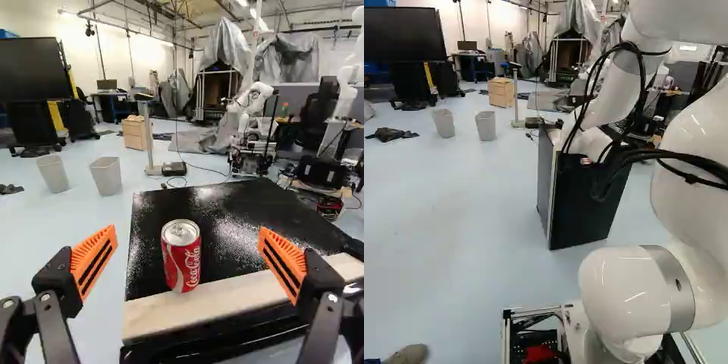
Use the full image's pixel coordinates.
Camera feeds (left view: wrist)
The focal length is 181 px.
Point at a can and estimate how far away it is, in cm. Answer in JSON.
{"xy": [182, 256], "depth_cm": 24.9}
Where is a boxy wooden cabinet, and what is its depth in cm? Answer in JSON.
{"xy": [133, 135], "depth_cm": 355.1}
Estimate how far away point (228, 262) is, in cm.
34.3
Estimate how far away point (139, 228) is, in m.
0.437
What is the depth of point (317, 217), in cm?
44.7
